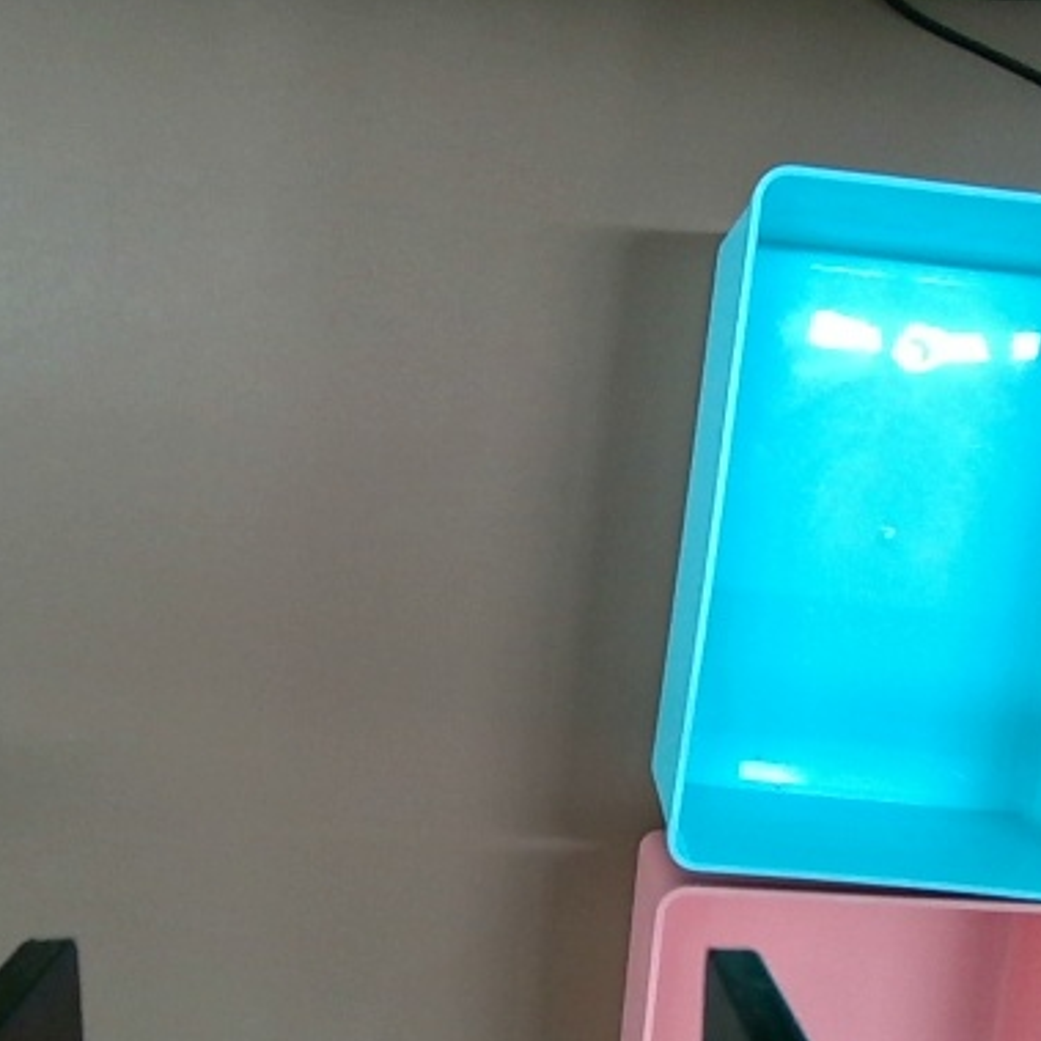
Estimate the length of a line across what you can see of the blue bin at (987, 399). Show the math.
Real span: about 32.4 cm
Opposite edges: (923, 889), (1013, 194)
Span in the image = sqrt((1013 - 923)^2 + (889 - 194)^2) = 701 px
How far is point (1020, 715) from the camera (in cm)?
60.2
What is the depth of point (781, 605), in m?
0.592
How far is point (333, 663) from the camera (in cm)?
58.9
